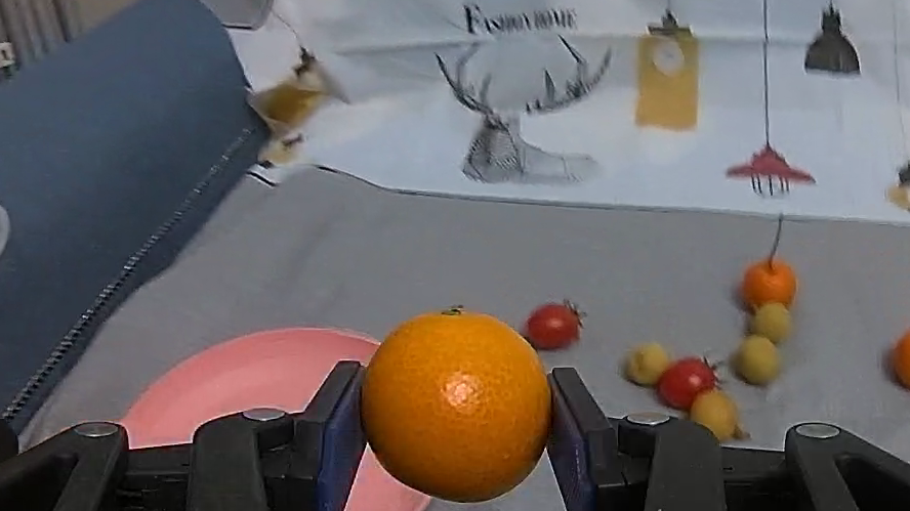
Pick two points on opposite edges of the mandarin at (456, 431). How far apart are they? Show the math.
Real size ≈ 3.3 cm
Edge pixels: (456, 311), (456, 503)
Apparent size = 503 - 311 = 192 px
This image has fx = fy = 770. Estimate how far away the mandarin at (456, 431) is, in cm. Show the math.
Distance from the camera = focal length × real size / apparent size = 770 × 3.3 / 192 = 13.2 cm
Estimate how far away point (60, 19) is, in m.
1.075
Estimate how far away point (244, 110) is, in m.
0.736
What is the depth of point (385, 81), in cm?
80.3
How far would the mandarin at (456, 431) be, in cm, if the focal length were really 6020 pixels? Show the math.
Distance from the camera = focal length × real size / apparent size = 6020 × 3.3 / 192 = 103.5 cm
